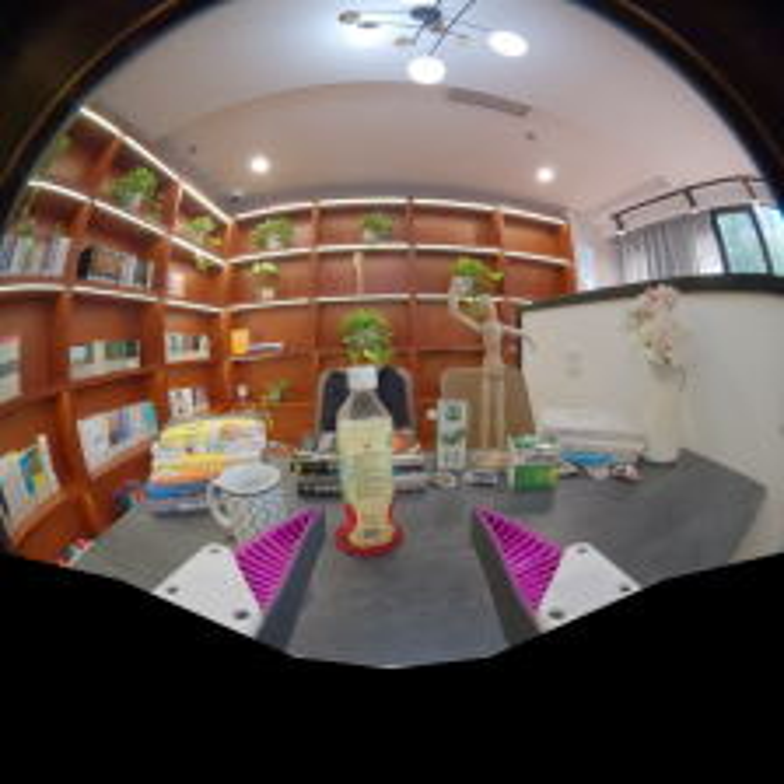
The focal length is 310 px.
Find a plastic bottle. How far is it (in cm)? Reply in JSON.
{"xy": [362, 421], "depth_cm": 31.8}
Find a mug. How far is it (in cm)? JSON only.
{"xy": [250, 502], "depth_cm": 29.7}
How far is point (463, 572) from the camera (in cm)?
28.8
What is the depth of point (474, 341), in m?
2.663
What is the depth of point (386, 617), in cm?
22.5
